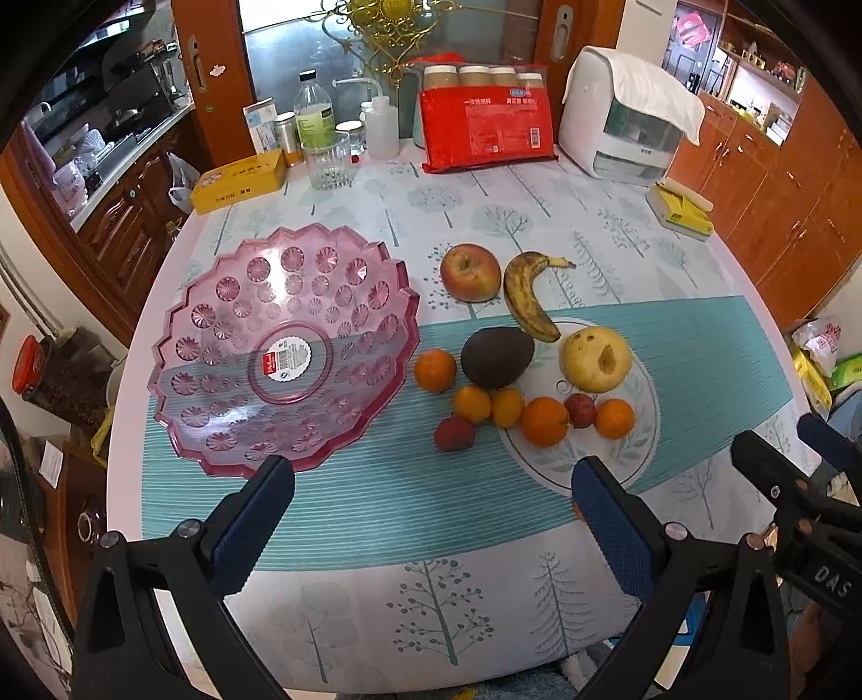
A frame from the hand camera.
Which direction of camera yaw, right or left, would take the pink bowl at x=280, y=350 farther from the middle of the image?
right
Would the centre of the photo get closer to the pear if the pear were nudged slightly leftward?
yes
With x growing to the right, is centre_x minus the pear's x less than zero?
yes
